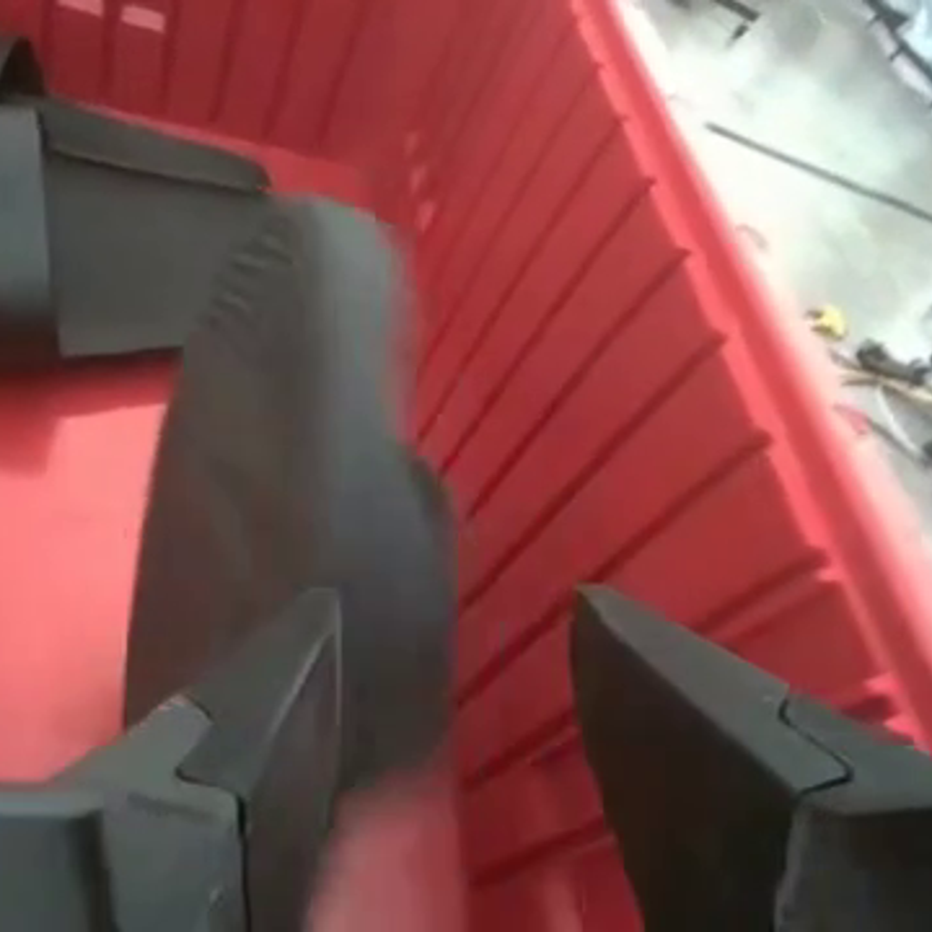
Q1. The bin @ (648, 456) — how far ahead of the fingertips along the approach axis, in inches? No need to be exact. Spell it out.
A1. five inches

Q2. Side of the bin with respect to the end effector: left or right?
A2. right

